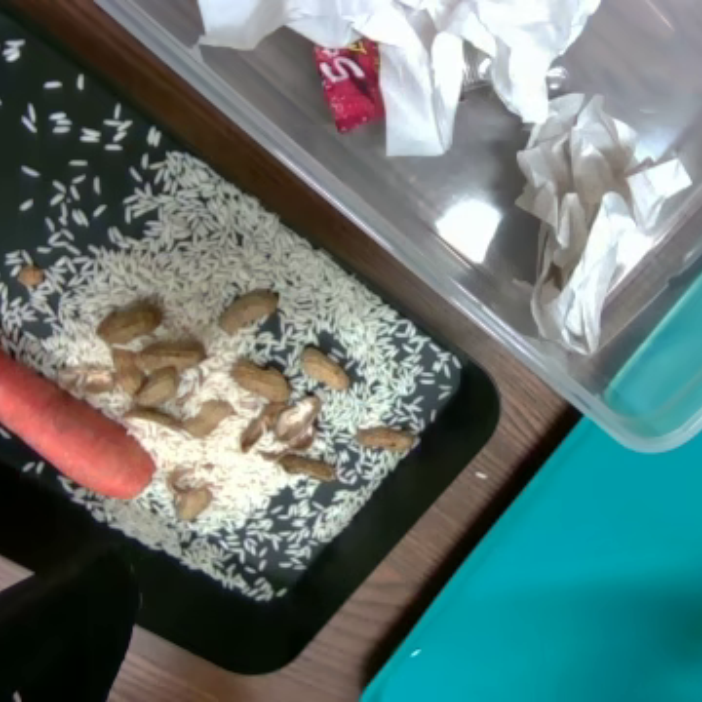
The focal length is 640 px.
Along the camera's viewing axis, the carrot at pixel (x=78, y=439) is 26.9 cm out.
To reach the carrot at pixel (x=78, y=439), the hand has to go left.
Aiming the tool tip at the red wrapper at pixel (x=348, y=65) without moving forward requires 3.2 cm left and 6.5 cm up.
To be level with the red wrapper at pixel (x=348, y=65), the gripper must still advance 17.6 cm.
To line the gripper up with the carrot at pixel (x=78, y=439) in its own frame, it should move 15.3 cm left and 8.0 cm down.
